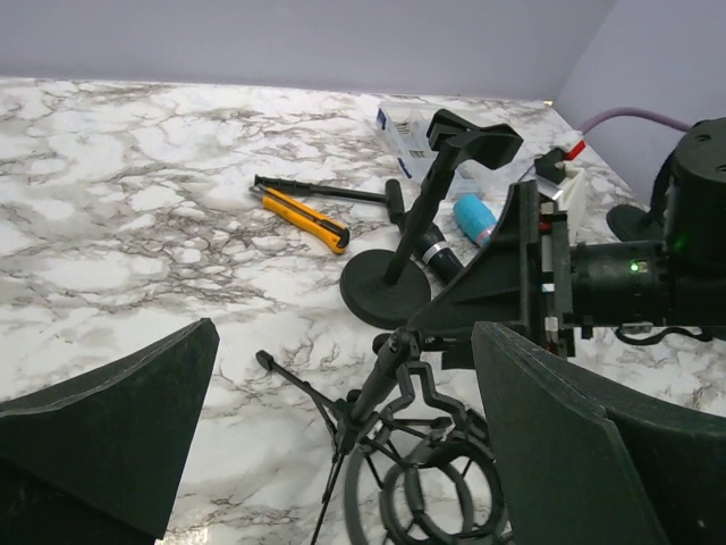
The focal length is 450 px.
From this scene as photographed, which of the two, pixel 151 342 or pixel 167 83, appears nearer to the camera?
pixel 151 342

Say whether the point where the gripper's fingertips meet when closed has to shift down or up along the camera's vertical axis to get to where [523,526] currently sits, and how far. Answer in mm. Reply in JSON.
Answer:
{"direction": "down", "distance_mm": 40}

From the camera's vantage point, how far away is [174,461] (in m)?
0.116

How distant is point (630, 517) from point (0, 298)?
0.507m

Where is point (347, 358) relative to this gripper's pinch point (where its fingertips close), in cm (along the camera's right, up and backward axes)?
(-1.3, -6.5, -31.3)

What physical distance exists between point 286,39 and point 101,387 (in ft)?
2.410

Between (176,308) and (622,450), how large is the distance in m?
0.444

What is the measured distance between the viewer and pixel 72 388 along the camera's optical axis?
0.090m

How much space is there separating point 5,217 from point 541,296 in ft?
1.720

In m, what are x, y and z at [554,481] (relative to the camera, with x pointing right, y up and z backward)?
(0.038, -0.041, -0.088)

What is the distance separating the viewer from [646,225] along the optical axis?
0.745 metres

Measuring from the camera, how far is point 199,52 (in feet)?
2.196

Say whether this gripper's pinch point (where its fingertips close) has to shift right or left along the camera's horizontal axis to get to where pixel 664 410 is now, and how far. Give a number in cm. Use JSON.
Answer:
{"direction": "right", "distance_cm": 5.7}

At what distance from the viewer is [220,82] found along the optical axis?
717 millimetres

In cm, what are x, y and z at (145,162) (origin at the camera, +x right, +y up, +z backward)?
(-27.9, 14.5, -55.8)

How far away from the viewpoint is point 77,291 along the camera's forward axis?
16.87 inches

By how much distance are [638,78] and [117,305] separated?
97.4cm

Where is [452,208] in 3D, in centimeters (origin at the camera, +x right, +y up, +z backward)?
(12.8, 10.4, -66.4)

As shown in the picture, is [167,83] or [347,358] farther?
[167,83]

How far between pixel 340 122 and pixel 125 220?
1.253 feet

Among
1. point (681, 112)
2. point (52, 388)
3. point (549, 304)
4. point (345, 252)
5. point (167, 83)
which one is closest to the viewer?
point (52, 388)

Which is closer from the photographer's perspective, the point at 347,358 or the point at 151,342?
the point at 151,342

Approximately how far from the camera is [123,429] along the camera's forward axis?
0.091 m

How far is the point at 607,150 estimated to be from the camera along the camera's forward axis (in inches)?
36.60

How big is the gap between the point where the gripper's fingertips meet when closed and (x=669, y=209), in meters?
0.193

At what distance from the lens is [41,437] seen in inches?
2.69

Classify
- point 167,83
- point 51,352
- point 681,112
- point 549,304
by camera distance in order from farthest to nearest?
point 681,112, point 167,83, point 51,352, point 549,304
